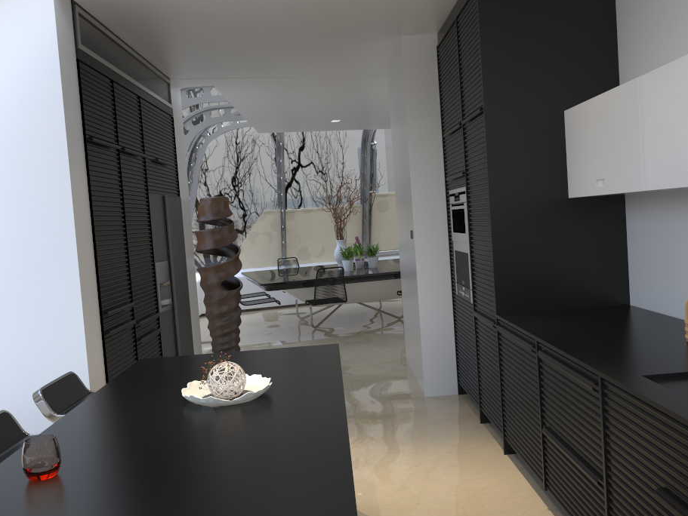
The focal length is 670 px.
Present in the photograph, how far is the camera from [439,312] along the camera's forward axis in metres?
5.41

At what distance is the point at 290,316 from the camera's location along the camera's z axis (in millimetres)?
10745

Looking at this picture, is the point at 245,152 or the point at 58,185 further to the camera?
the point at 245,152

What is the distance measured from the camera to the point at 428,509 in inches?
133

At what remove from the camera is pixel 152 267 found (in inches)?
207

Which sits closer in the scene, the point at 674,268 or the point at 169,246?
the point at 674,268

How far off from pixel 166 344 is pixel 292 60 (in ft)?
8.69

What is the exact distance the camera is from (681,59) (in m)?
2.62

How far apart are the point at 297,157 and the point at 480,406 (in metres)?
7.88

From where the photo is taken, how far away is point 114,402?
101 inches

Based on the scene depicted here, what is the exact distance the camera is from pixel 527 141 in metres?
3.93

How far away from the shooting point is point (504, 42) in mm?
3898

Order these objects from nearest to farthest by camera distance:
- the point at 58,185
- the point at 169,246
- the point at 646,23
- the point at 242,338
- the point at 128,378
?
the point at 128,378 < the point at 646,23 < the point at 58,185 < the point at 169,246 < the point at 242,338

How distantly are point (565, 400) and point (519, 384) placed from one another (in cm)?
75

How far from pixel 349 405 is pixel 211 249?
261cm

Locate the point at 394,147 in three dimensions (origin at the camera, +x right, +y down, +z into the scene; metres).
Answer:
(0.50, -1.08, 6.54)

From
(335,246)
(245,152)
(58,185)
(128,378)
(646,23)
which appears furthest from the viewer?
(335,246)

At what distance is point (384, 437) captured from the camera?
451 centimetres

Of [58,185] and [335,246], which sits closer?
[58,185]

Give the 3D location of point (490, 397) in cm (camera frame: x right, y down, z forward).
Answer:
(95, 90, 433)

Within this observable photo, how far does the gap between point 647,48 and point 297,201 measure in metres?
8.84

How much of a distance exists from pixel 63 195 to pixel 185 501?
2.70m

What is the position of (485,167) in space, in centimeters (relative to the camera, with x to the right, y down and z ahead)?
(85, -55, 402)
